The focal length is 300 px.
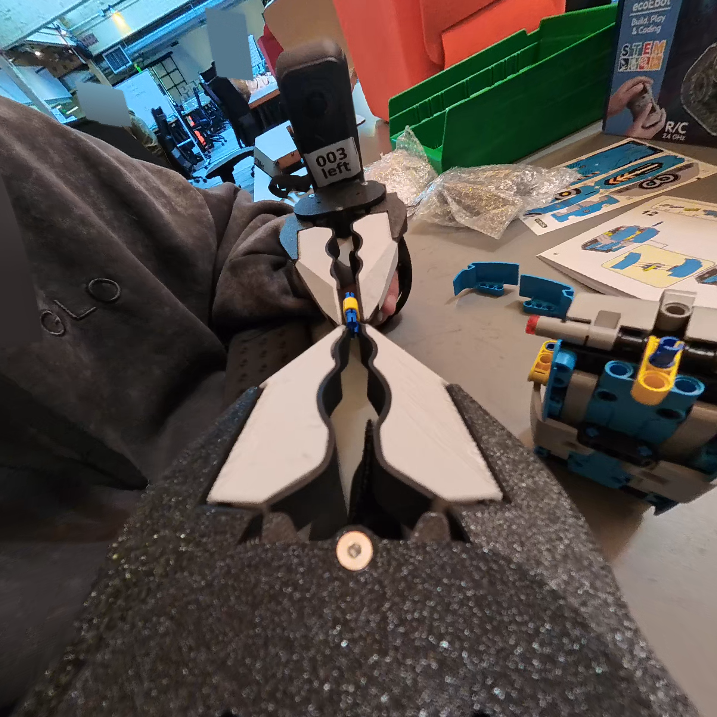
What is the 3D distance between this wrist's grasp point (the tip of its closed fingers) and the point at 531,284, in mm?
183

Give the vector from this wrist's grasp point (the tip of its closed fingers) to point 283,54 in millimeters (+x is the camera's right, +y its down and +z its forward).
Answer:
(-45, -170, 31)

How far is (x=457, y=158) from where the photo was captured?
0.403 meters

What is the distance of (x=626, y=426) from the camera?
11.5 centimetres

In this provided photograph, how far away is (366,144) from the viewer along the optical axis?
74.0 cm

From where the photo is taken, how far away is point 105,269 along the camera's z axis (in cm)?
26.0

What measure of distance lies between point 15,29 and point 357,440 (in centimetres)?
723.6

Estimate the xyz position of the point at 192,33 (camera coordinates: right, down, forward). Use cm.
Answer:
(-246.0, -481.2, 444.8)

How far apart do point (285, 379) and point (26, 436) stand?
0.689 feet

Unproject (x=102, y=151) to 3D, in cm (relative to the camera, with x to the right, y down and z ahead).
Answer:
(-22.7, -18.4, 26.7)

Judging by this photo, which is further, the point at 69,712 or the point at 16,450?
the point at 16,450

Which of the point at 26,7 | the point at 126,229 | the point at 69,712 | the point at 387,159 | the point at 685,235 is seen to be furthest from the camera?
the point at 26,7

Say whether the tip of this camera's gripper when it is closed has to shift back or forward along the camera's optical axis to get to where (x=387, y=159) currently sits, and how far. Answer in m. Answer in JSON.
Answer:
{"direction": "forward", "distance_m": 0.299}

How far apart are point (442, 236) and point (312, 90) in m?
0.231

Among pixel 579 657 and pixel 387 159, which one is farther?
pixel 387 159

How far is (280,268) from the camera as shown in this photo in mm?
341

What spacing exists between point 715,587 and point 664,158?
1.347 feet

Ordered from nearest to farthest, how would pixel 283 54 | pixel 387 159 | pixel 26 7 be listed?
pixel 283 54
pixel 387 159
pixel 26 7

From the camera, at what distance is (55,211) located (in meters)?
0.234

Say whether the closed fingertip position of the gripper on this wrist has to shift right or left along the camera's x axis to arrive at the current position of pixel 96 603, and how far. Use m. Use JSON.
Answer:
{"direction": "left", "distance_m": 0.042}

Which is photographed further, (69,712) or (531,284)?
(531,284)

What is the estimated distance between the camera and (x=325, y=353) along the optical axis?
0.361 feet

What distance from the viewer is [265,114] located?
255.6cm

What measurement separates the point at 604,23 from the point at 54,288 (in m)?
0.717

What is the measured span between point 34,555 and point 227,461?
0.208 metres

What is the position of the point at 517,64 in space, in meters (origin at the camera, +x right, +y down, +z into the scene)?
(0.271, -0.500, 0.513)

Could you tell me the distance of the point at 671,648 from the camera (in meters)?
0.125
